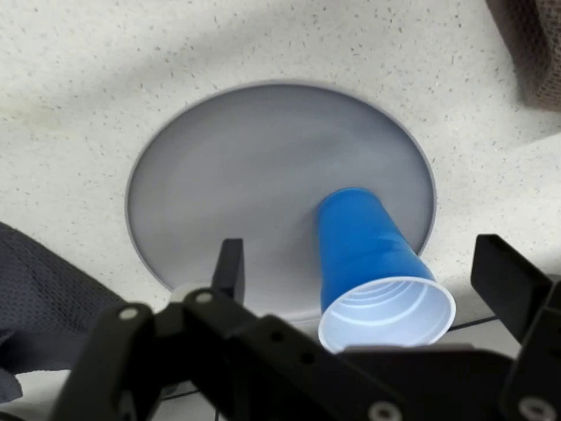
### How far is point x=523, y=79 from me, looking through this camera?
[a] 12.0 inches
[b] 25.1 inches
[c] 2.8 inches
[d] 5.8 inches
a

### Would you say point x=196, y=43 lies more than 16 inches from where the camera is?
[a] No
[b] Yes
a

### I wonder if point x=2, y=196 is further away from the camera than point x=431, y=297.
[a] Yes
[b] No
a

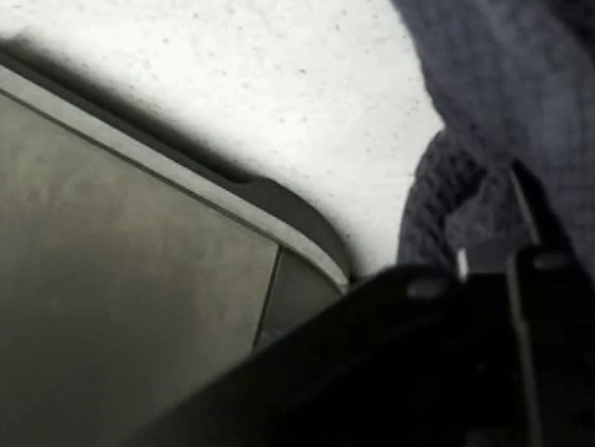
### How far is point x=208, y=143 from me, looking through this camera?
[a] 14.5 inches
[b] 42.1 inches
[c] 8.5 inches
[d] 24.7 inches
a

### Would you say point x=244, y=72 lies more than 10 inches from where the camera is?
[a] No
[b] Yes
b

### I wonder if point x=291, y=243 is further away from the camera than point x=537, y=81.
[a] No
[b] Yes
b

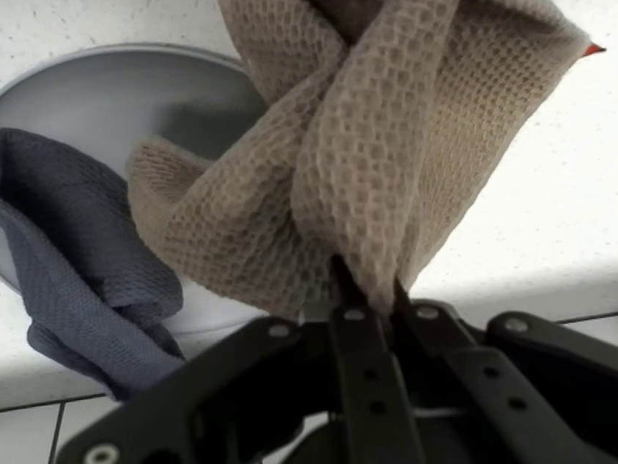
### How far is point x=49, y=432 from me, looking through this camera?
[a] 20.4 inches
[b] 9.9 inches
a

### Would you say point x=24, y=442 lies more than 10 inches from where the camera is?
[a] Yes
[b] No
a

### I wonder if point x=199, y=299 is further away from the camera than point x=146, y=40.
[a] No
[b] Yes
b

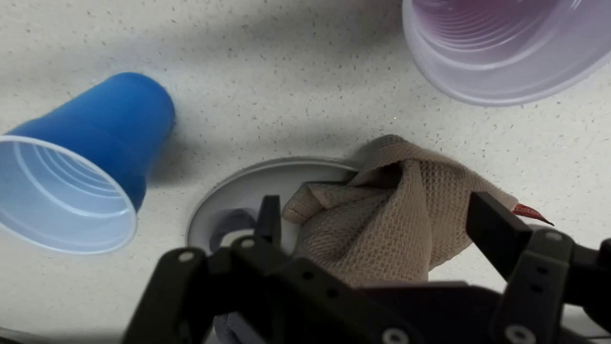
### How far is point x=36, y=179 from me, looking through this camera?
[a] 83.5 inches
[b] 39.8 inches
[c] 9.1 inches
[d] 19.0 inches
c

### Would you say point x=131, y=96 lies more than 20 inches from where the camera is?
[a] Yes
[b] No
b

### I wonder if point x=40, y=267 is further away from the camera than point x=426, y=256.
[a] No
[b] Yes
b

